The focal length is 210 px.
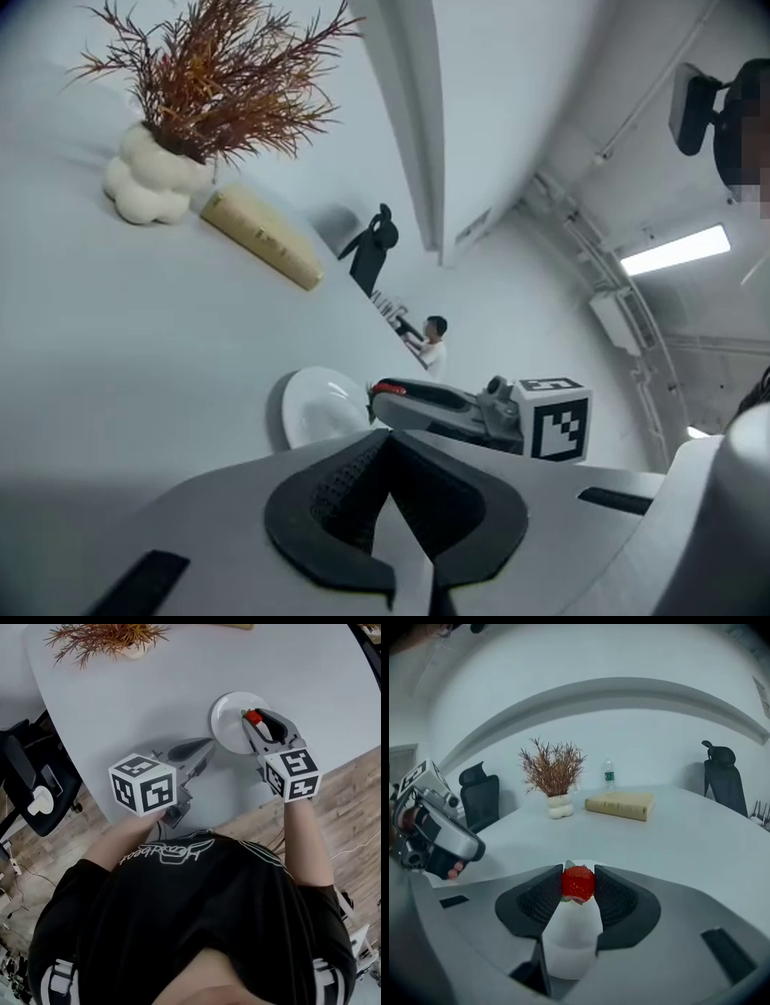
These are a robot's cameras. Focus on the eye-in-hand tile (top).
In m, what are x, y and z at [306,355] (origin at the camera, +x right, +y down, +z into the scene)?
(-0.095, 0.056, 0.249)

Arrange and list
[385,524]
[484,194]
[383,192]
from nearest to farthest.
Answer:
[385,524] < [383,192] < [484,194]

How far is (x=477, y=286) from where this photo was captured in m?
3.061

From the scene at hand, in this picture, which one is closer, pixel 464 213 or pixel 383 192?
pixel 383 192

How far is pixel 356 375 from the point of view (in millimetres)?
310

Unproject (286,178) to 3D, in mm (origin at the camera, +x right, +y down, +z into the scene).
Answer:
(-366, -496, 720)

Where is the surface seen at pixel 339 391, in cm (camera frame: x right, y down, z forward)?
(-5.3, 9.7, 23.5)

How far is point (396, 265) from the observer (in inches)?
89.54

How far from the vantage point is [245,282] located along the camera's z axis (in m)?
0.245

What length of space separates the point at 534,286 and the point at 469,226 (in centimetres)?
148.1

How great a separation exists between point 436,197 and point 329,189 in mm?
866

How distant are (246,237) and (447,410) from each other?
34.7 centimetres

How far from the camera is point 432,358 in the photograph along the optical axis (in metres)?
2.142

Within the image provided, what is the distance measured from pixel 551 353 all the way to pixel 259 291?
3672 mm

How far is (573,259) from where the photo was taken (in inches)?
106.41

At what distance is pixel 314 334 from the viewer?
29.7 centimetres

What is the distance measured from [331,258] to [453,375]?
2.876 meters

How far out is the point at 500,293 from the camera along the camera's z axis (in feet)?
9.757

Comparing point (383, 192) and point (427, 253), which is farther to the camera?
point (427, 253)

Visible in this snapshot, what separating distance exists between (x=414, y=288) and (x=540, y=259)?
1.976 metres

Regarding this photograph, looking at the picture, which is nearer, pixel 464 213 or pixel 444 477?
pixel 444 477

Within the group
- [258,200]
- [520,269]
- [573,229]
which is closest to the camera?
[258,200]

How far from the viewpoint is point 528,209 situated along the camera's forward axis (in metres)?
2.808
